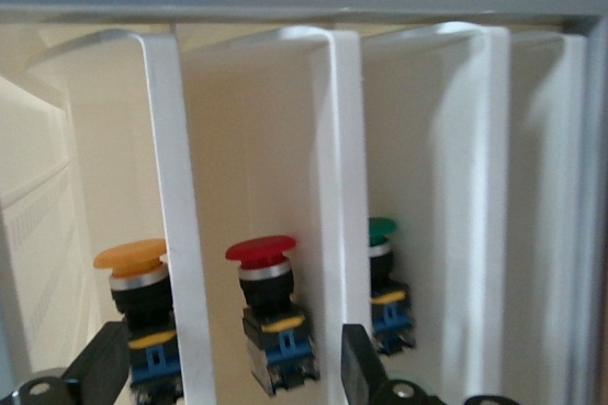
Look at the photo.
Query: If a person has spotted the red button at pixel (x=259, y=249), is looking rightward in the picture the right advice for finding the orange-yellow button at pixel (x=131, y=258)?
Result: no
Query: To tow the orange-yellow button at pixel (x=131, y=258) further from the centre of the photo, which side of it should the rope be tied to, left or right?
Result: left
